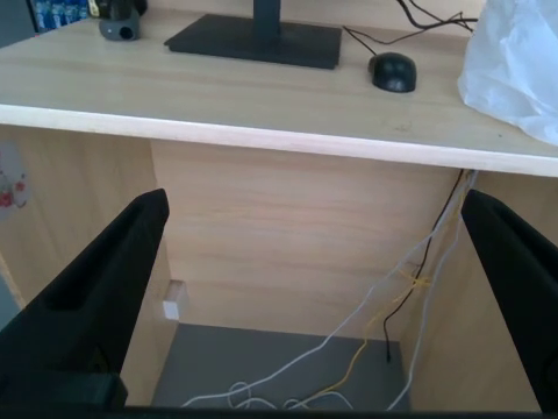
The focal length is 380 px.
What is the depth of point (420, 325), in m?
1.01
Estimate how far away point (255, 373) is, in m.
1.07
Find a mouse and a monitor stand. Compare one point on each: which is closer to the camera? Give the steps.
Mouse: pixel (392, 69), depth ≈ 42.2 cm
Monitor stand: pixel (258, 40), depth ≈ 51.1 cm
Comparison: 42.2 < 51.1
Answer: mouse
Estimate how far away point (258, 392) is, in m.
1.04
